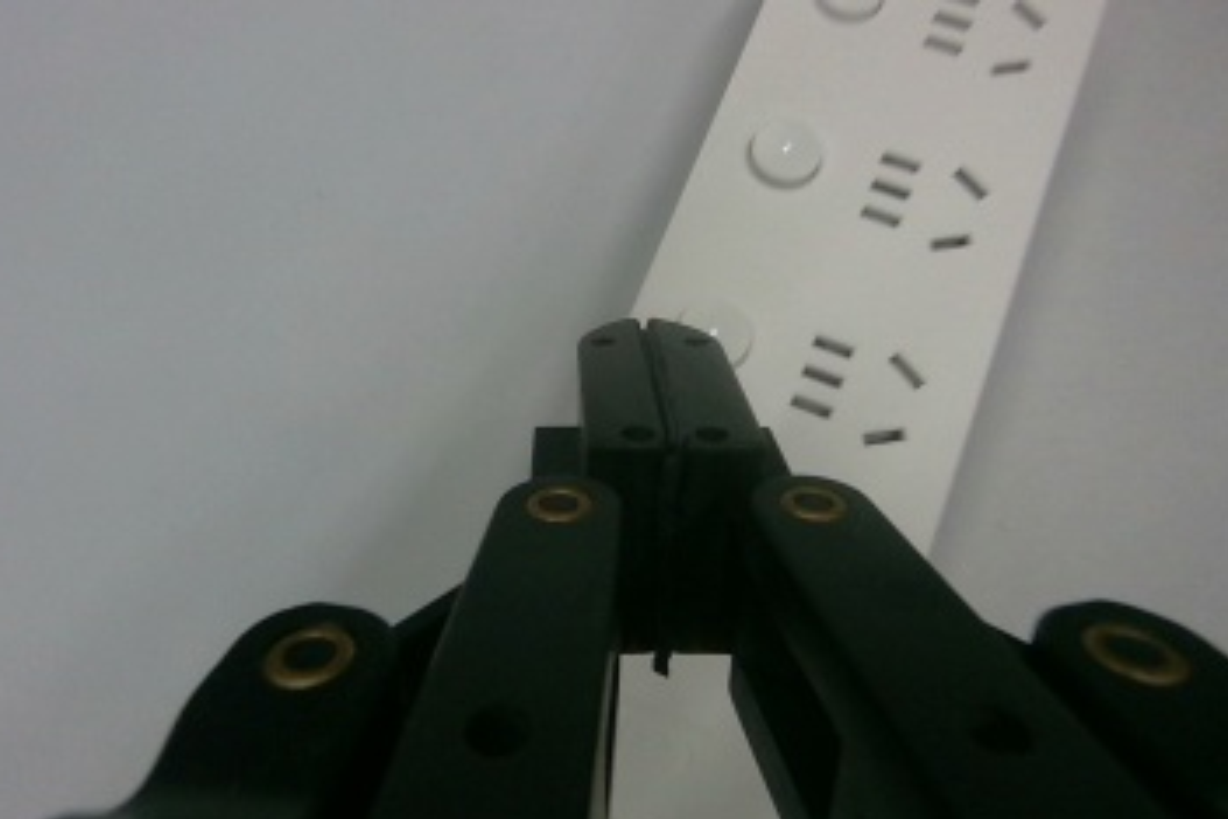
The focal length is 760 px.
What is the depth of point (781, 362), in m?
0.148
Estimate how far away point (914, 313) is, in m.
0.148
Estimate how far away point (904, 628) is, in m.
0.061
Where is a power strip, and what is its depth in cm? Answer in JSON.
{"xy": [841, 257], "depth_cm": 15.2}
